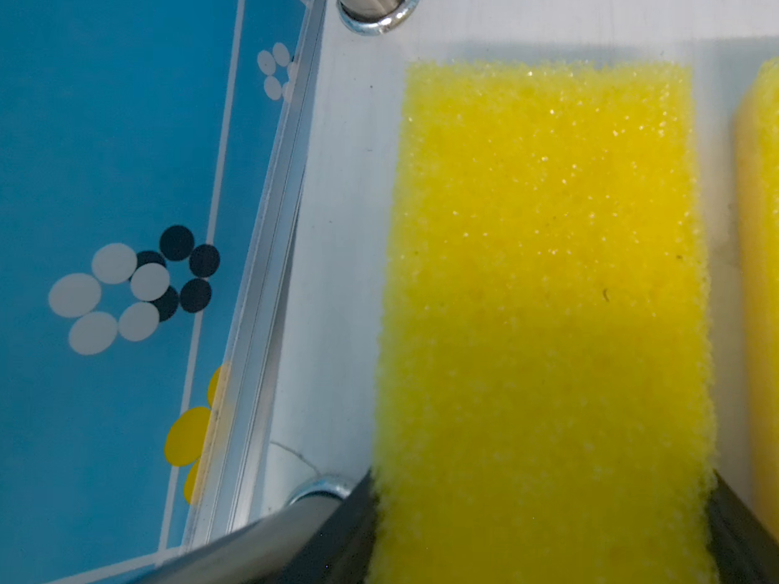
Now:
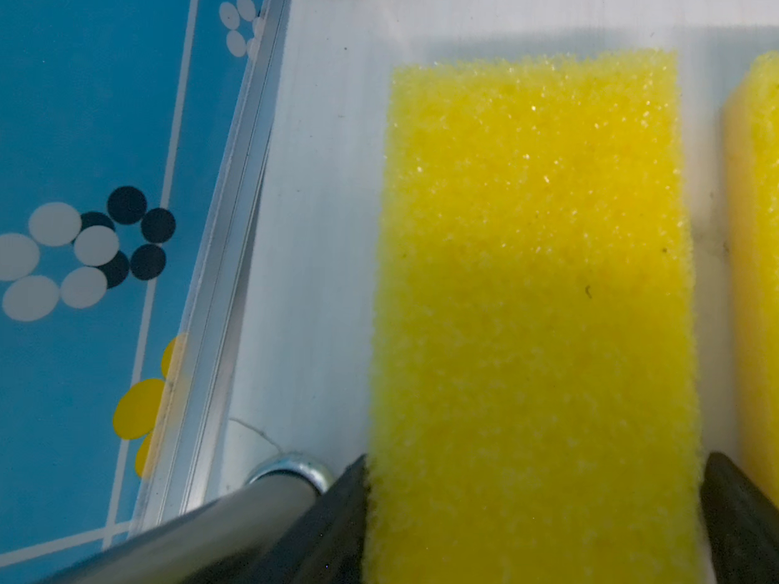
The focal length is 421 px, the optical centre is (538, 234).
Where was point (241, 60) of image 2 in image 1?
[278, 103]
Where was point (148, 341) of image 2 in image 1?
[195, 370]
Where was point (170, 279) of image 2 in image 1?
[215, 311]
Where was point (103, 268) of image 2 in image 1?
[156, 303]
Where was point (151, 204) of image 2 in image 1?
[198, 241]
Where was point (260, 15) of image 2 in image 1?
[294, 61]
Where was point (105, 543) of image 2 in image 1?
[155, 568]
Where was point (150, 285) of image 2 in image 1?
[197, 317]
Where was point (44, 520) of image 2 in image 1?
[103, 543]
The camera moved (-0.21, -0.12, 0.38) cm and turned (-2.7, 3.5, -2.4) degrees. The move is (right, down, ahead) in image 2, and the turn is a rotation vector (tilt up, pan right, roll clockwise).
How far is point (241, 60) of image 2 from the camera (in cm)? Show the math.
In image 1: (278, 103)
Lens distortion: small, but non-square pixels can throw off triangulation
Estimated depth ≈ 25.8 cm
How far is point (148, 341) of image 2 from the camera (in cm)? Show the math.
In image 1: (195, 370)
Lens distortion: small, but non-square pixels can throw off triangulation
Estimated depth ≈ 22.0 cm
